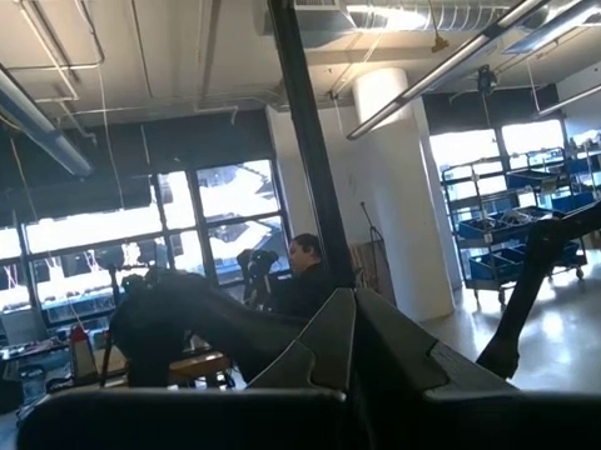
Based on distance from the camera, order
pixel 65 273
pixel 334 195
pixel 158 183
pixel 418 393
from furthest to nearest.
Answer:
pixel 158 183, pixel 65 273, pixel 334 195, pixel 418 393

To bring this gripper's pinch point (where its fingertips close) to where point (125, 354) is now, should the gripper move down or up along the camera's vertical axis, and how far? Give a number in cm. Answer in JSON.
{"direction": "down", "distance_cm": 12.9}

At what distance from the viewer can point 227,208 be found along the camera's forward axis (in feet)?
15.40

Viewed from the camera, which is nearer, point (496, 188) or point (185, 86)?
point (185, 86)

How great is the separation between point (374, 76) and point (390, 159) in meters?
0.94

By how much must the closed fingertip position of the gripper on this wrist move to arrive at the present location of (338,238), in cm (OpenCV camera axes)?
(4.7, 0.1, 54.9)

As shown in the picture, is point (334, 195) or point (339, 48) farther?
point (339, 48)

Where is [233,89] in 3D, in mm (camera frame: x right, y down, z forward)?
(-720, -1473, 4453)

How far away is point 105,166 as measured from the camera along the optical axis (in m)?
4.40

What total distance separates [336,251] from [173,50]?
3.55m

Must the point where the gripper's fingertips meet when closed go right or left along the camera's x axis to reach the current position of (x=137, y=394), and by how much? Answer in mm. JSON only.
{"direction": "left", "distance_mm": 30}

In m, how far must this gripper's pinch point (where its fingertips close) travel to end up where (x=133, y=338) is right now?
0.42

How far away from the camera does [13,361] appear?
12.245 ft

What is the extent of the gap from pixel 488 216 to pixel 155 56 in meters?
3.97

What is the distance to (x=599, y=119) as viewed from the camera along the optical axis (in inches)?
196.15

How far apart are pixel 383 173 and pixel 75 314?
3549mm

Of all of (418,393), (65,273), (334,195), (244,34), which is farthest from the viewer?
(65,273)

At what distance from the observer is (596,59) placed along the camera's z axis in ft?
16.36

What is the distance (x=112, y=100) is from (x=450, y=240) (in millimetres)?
3983

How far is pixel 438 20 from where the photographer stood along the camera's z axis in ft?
9.98

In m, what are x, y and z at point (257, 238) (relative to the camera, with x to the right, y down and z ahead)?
(-0.488, 0.152, 4.695)

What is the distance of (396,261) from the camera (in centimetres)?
463.3

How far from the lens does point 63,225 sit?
164.77 inches

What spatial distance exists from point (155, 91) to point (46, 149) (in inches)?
54.84

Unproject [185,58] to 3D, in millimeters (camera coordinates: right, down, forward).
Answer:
(-1038, -1521, 3752)

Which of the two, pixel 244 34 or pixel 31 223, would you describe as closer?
pixel 244 34

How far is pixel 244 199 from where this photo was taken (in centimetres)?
474.9
